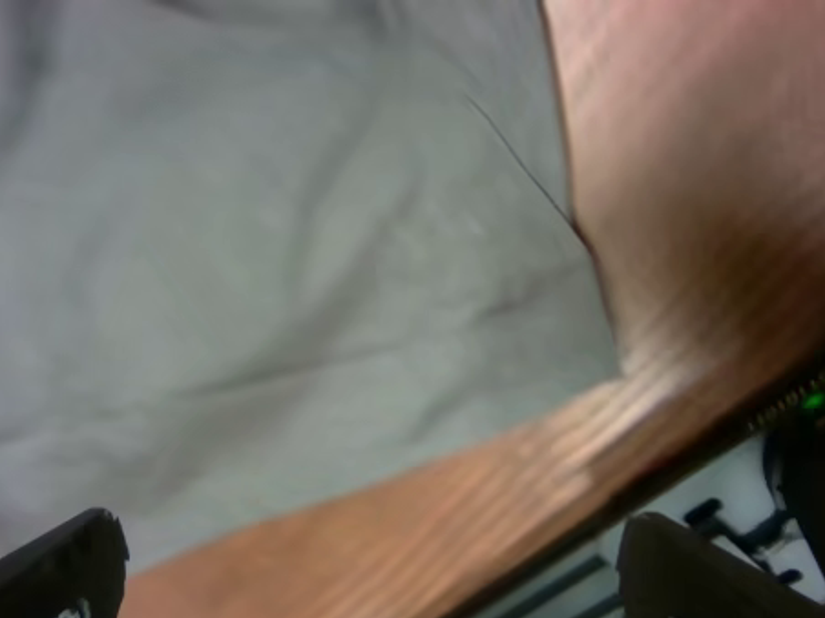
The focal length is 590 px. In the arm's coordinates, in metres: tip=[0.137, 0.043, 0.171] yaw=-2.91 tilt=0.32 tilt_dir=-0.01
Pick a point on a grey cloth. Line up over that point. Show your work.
Grey cloth: pixel (183, 236)
Going straight down, the gripper lands at: (500, 269)
Error right in the picture: about -0.162 m
Error up in the picture: about 0.003 m
Picture right, in the arm's axes = (cos(yaw), sin(yaw)) = (cos(-2.91), sin(-2.91)) = (-0.973, -0.230)
Picture up, in the arm's axes = (-sin(yaw), cos(yaw)) = (0.230, -0.973)
Move = error right * picture right + error up * picture up = -0.162 * (-0.973, -0.230) + 0.003 * (0.230, -0.973) = (0.158, 0.034) m
New position = tip + move = (0.137, 0.043) + (0.158, 0.034) = (0.295, 0.077) m
Distance to move = sqrt(0.158^2 + 0.034^2) = 0.162 m
Lined up to begin with (within 0.02 m)? 0.162 >= 0.02, so no
